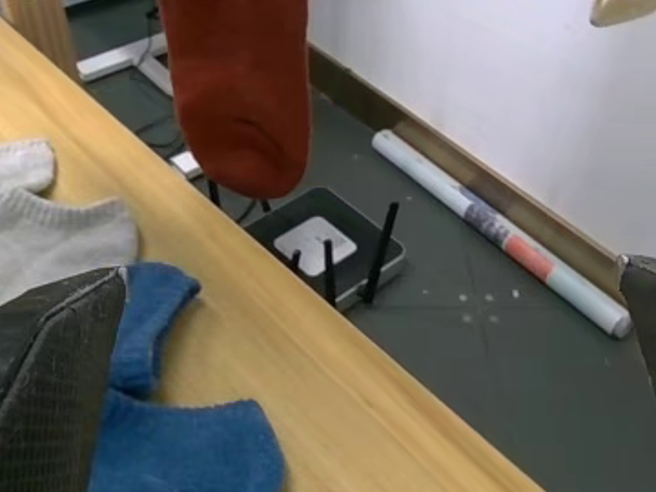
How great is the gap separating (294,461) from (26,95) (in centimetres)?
35.3

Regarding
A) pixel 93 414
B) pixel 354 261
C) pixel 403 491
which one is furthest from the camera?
pixel 354 261

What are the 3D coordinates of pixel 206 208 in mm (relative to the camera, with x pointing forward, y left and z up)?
(419, 72, 23)

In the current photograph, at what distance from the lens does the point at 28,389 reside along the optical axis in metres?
0.070

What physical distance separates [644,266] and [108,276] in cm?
7.6

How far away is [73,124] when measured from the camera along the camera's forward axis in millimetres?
480

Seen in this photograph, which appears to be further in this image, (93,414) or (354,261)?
(354,261)

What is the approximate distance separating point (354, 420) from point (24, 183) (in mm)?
247

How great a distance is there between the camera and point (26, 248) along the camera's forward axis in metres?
0.383

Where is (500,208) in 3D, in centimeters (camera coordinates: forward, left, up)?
(126.5, -30.4, 6.9)

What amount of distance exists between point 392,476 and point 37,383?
25.1 centimetres

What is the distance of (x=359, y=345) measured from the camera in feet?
1.151

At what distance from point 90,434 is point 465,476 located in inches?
9.51

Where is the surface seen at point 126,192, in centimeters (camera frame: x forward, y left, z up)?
(42.9, 12.3, 3.3)

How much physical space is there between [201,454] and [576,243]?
98.2cm

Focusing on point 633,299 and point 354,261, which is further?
point 354,261

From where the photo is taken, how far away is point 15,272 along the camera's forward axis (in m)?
0.370

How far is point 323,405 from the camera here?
1.073 feet

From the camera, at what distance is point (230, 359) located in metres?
0.344

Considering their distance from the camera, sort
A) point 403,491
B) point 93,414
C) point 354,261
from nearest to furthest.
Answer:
point 93,414 → point 403,491 → point 354,261

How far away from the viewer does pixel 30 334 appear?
0.246 feet

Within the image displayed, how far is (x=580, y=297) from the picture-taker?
3.723ft
